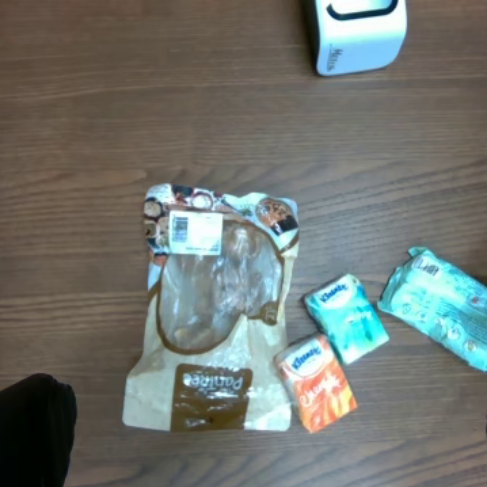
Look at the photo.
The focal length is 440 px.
Is nudging the white barcode scanner to the right in the camera frame the way to close the gap between it and the gripper? Answer: no
Which side of the image is free of the white barcode scanner, left or right? Answer: left
